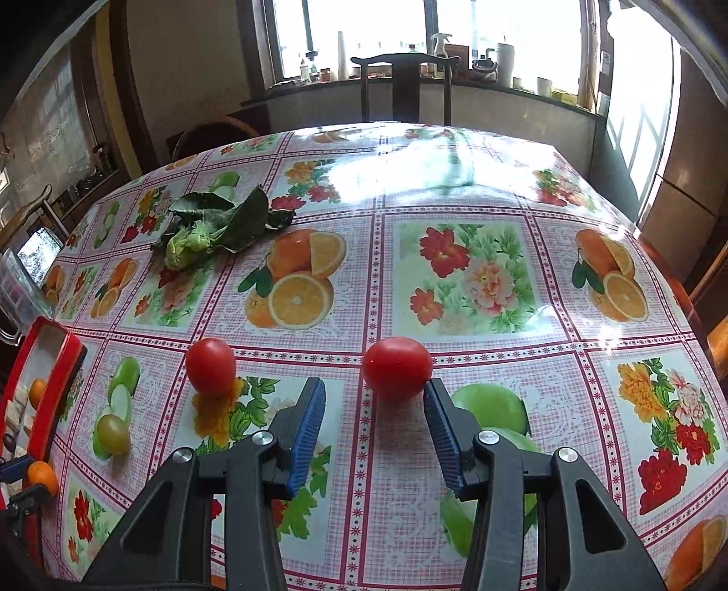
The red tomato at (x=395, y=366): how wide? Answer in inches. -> 1.2 in
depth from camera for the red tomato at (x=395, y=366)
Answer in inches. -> 4.6 in
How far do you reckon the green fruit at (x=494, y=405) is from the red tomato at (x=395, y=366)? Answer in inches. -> 2.2 in
